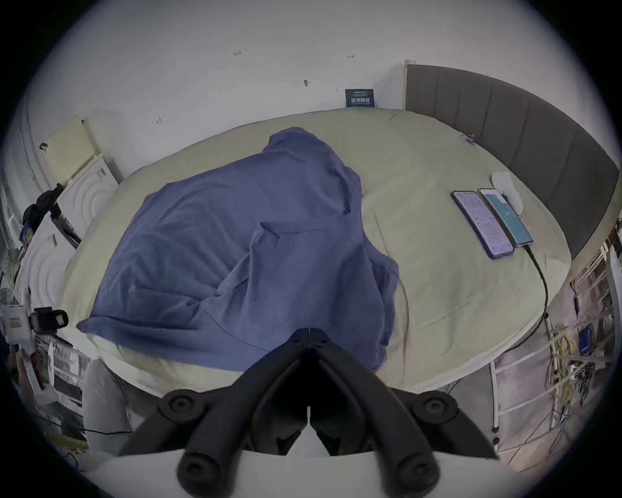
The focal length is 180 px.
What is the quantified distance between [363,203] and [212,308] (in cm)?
27.7

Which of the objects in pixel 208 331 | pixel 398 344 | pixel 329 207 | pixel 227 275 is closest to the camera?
pixel 398 344

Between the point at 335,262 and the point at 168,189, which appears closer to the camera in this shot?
the point at 335,262

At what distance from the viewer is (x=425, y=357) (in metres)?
0.151

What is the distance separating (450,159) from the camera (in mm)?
359

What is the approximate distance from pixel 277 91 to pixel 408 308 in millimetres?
1161

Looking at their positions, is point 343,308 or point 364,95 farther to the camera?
point 364,95

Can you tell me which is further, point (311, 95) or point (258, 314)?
point (311, 95)

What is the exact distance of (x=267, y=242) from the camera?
0.248 m

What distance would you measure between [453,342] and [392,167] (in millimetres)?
353

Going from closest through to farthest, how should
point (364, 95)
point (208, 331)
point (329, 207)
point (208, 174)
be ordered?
1. point (208, 331)
2. point (329, 207)
3. point (208, 174)
4. point (364, 95)

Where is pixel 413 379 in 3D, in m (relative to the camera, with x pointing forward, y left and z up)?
(0.141, -0.107, -0.136)

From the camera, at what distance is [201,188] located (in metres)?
0.389

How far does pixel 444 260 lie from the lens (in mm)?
215

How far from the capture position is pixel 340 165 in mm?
338

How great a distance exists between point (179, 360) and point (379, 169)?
49.0 cm

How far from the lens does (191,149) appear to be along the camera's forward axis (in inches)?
30.42

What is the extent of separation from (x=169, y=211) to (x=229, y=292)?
1.083 feet

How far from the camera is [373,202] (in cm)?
29.7

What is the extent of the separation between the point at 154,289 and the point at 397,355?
1.196 feet

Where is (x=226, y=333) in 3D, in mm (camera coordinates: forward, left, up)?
(185, 98, -98)

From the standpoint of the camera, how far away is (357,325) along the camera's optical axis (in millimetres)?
173

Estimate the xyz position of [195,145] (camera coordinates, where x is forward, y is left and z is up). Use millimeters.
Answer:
(817, 668, 600)
